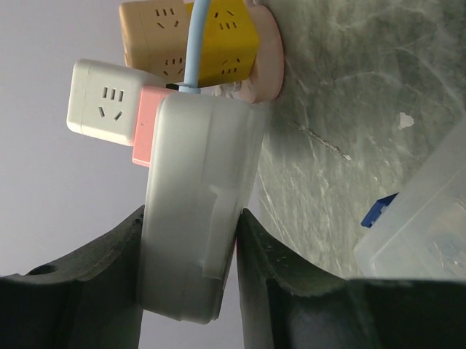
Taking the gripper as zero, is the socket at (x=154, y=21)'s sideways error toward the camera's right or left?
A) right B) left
B
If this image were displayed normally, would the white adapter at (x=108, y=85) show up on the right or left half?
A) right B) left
B
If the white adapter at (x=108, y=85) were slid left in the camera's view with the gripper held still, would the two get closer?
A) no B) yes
A
